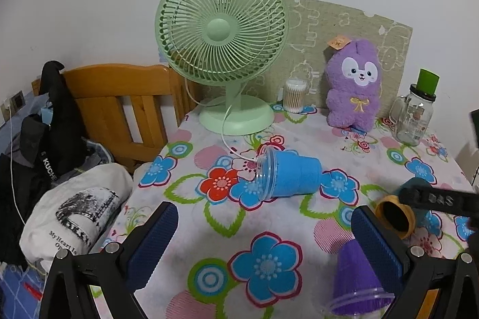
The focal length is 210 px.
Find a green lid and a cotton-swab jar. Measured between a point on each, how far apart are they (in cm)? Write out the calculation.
Green lid: at (427, 81), depth ≈ 34.4 cm
Cotton-swab jar: at (294, 87), depth ≈ 48.5 cm
Offset in the image plane ≈ 29.5 cm
Depth offset = 48.5 - 34.4 = 14.1 cm
Straight-line distance = √(offset in the image plane² + depth offset²) = √(29.5² + 14.1²) = 32.7 cm
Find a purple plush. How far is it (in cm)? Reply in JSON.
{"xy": [354, 70], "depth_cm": 41.7}
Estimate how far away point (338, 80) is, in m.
0.437
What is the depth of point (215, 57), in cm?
29.8
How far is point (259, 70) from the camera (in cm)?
34.5
